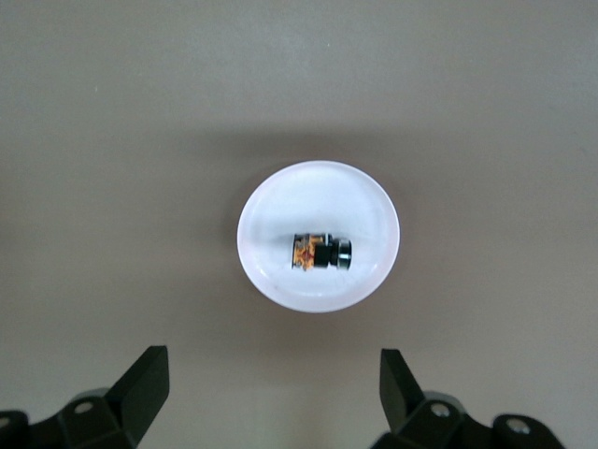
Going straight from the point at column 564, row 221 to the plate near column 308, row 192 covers 31.1 cm.
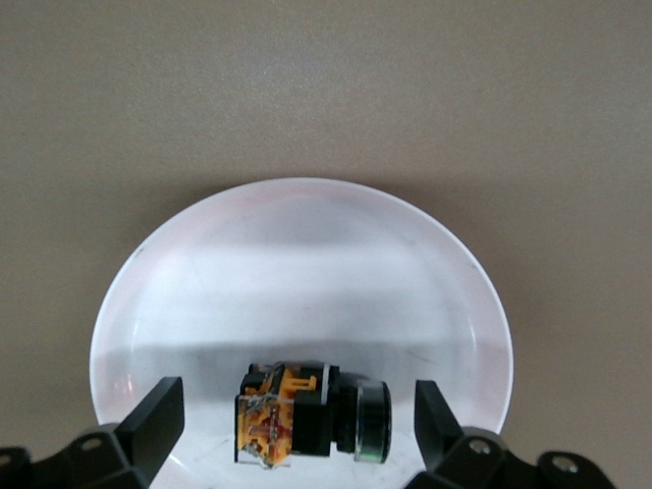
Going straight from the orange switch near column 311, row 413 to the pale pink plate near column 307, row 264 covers 6.4 cm.
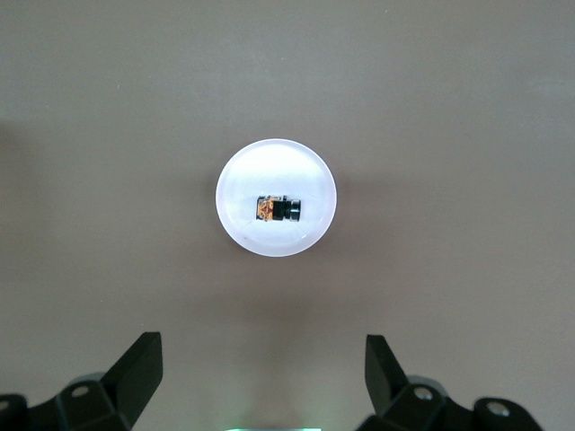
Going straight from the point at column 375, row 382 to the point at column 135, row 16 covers 55.2 cm.
